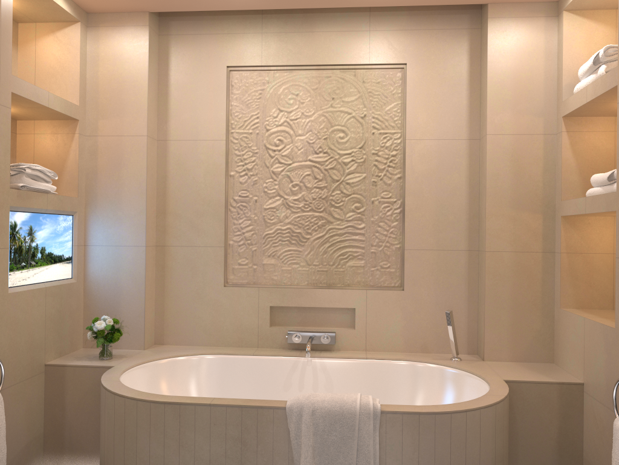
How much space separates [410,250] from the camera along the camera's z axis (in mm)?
3121

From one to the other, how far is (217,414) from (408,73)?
7.03 ft

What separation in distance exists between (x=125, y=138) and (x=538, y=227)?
2.38 meters

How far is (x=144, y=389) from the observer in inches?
110

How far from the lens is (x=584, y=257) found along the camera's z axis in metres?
2.82

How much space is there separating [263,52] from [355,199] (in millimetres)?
1033

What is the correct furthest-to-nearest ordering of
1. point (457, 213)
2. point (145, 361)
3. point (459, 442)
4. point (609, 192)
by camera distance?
1. point (457, 213)
2. point (145, 361)
3. point (609, 192)
4. point (459, 442)

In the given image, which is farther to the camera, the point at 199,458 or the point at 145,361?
the point at 145,361

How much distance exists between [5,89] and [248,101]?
131cm

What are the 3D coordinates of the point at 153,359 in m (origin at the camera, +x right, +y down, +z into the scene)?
(-0.84, 0.68, 2.89)

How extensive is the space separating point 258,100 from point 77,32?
3.58 ft

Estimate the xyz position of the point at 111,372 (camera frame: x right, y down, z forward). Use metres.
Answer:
(-0.96, 0.68, 2.59)

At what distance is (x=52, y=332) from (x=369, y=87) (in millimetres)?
2227

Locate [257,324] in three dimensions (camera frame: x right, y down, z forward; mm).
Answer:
(-312, 550, 3198)

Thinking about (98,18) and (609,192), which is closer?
(609,192)

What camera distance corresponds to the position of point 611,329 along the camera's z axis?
2258mm

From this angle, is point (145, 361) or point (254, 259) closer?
point (145, 361)

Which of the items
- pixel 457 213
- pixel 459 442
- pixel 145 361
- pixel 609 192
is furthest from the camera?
pixel 457 213

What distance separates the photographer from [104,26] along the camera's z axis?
3135 millimetres

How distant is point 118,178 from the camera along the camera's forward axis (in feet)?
10.2

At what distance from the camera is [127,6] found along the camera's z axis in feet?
9.98

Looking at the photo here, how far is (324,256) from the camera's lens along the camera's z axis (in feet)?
10.5

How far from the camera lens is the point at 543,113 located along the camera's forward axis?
2.91m
